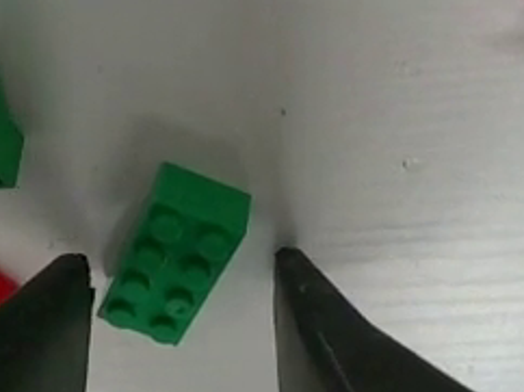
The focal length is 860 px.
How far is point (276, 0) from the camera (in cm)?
11.8
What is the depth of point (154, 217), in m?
0.14
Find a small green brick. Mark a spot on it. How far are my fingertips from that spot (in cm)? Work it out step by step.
Where the fingertips would meet: at (182, 268), depth ≈ 14.9 cm
Small green brick: at (176, 252), depth ≈ 13.9 cm
Ahead = object depth − fingertip depth = 13.9 − 14.9 = -1.0 cm
Right of the fingertips ≈ -0.1 cm
Down from the fingertips ≈ -0.4 cm
Total distance = √(ahead² + right² + down²) = √((-1.0)² + (-0.1)² + (-0.4)²) = 1.1 cm
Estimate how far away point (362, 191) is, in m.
0.14
